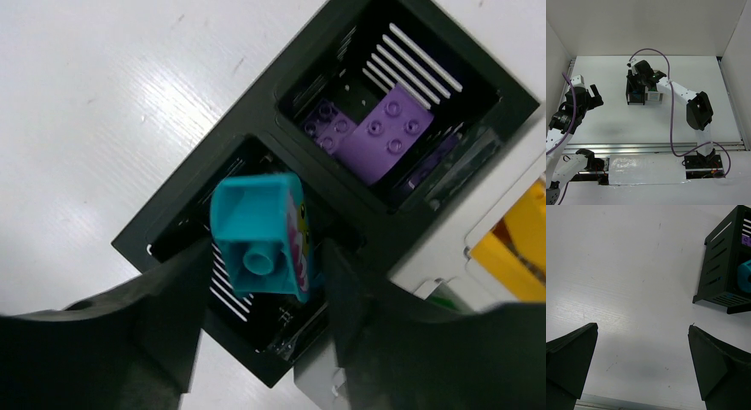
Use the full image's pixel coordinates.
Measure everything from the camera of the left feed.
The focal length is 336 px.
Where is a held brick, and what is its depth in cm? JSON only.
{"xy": [260, 235], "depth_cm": 12.7}
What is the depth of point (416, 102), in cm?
20.4
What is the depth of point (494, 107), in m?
0.156
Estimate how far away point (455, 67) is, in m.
0.164
